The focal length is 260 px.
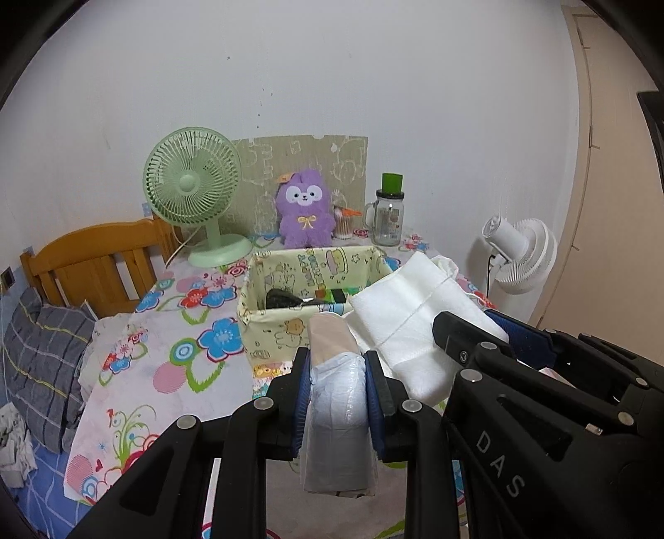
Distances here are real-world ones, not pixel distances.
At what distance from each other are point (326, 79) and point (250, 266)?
56.1 cm

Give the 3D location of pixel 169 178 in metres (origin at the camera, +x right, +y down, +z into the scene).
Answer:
(-0.320, -0.215, 0.385)

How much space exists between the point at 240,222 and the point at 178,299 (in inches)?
13.15

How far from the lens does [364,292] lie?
0.483 feet

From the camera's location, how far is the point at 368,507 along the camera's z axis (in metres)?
0.17

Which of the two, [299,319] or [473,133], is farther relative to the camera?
[473,133]

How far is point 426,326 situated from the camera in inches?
5.24

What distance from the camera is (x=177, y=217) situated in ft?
1.45

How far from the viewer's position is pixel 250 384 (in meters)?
0.29

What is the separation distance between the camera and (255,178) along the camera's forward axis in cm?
63.2

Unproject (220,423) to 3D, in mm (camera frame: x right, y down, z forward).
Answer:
(-38, 45, 71)

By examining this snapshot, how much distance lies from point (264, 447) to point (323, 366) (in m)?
0.05

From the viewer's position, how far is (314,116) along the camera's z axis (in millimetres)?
566

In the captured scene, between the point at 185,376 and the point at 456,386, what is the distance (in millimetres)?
339

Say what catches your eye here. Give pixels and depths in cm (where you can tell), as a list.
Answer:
- pale yellow fabric basket [286,328]: 26.8 cm
- plastic-wrapped roll [338,398]: 9.6 cm
- purple plush toy [306,210]: 59.1 cm
- wooden headboard [96,261]
- glass jar [389,220]
- green desk fan [193,187]: 40.7 cm

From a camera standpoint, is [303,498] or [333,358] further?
[303,498]

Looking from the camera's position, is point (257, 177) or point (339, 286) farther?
point (257, 177)

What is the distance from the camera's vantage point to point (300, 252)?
0.39 metres
